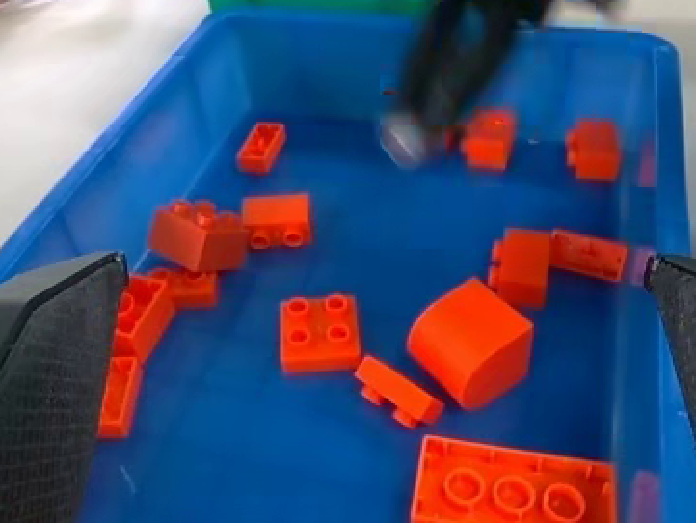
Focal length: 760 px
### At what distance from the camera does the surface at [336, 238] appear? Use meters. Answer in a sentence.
It's 0.340 m away.

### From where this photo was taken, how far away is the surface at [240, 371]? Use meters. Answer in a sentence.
I'd say 0.290 m.

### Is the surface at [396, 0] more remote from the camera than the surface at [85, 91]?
no

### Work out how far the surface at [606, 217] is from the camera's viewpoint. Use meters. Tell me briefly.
0.335 m or so.

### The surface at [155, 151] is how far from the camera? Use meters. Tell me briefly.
About 0.340 m.

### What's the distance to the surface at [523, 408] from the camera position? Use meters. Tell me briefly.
Somewhere near 0.270 m.

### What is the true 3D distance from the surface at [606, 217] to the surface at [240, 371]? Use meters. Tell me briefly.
Roughly 0.172 m in a straight line.

